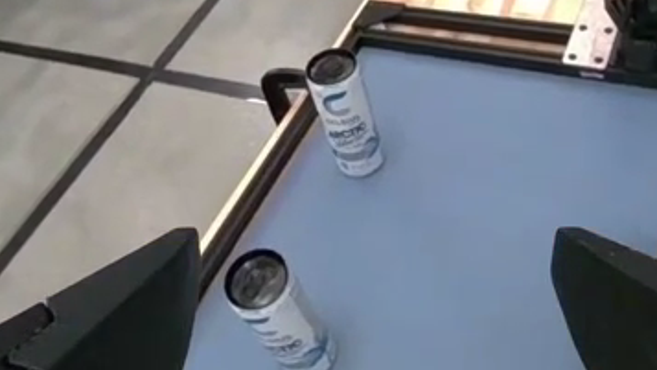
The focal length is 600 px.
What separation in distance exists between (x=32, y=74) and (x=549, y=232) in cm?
248.3

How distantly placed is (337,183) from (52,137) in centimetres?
185.7

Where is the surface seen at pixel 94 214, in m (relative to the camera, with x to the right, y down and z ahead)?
(-0.761, 0.095, 1.936)

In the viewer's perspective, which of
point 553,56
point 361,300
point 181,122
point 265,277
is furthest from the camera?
point 181,122

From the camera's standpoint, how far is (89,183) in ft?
6.669

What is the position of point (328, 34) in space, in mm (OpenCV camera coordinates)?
(0, -568, 2209)

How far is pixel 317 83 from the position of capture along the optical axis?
605mm

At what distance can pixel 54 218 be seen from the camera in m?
1.969

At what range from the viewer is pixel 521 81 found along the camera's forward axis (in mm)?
745

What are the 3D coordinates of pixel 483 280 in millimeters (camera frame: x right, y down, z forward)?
(155, 95, 605)

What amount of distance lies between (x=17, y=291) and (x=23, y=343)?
6.595 feet

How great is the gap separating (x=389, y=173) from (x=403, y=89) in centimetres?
14.0

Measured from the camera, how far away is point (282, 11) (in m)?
2.358

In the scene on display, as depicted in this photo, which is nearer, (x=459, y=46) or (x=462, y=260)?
(x=462, y=260)

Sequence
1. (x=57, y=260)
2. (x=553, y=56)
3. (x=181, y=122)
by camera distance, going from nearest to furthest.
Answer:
(x=553, y=56), (x=57, y=260), (x=181, y=122)

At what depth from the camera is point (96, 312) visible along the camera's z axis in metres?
0.072

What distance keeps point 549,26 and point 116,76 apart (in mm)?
1975

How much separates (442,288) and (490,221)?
0.303 ft

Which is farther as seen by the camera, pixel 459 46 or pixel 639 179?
pixel 459 46

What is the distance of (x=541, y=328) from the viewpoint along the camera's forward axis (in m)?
0.565

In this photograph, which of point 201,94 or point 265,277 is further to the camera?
point 201,94

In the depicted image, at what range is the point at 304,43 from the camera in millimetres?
2204

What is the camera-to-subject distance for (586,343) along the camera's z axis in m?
0.097
